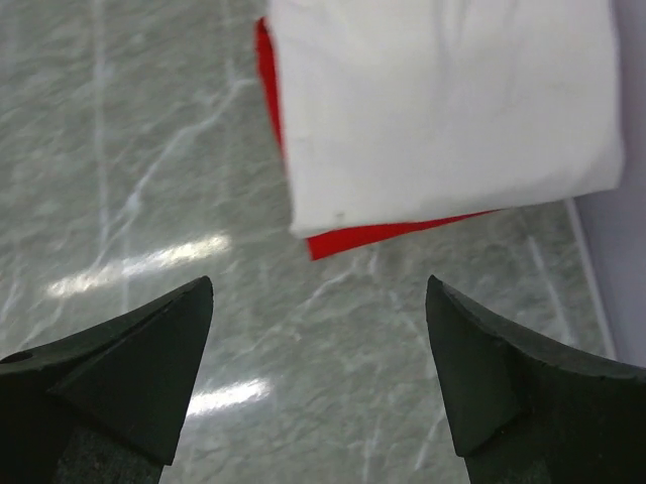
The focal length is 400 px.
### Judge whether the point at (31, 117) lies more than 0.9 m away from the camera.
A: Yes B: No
B

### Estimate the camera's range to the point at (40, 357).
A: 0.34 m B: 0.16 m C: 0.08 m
C

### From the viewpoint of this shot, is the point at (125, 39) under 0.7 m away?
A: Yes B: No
A

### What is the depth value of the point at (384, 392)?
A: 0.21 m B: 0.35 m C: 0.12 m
B

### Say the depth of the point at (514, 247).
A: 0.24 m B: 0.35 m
B

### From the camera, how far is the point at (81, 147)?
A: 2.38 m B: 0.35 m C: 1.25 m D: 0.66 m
B

